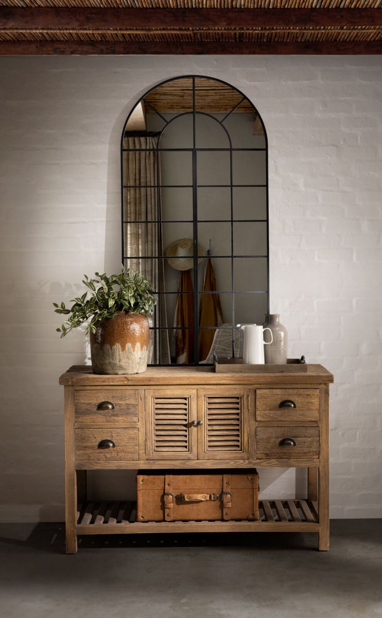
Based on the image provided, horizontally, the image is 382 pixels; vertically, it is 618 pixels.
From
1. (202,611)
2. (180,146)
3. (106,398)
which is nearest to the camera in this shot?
(202,611)

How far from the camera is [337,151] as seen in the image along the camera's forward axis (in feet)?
11.7

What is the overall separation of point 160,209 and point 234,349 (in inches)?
39.4

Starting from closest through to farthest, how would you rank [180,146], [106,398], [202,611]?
[202,611] < [106,398] < [180,146]

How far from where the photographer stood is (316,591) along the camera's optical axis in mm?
2703

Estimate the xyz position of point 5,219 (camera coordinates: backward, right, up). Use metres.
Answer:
(-3.55, -1.15, 0.55)

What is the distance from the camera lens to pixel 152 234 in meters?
3.60

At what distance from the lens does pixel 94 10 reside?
3.12m

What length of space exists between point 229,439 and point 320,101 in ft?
6.97

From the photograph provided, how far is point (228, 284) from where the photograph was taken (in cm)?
362

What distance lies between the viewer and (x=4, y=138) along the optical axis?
11.6ft

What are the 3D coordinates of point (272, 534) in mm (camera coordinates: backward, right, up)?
(-3379, 479, -1330)

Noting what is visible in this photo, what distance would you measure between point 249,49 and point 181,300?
1.59 meters

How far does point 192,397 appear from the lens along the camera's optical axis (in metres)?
3.06

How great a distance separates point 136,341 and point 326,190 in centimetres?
153

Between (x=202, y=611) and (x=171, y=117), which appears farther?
(x=171, y=117)

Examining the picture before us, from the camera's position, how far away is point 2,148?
11.6 feet

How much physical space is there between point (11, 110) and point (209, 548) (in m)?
2.84

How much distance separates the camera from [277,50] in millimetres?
3490

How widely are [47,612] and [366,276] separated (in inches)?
101

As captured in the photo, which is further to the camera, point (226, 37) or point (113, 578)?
point (226, 37)

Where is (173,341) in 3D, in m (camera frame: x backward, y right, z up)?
(-3.61, -0.11, -0.21)

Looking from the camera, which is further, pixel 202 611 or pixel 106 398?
pixel 106 398
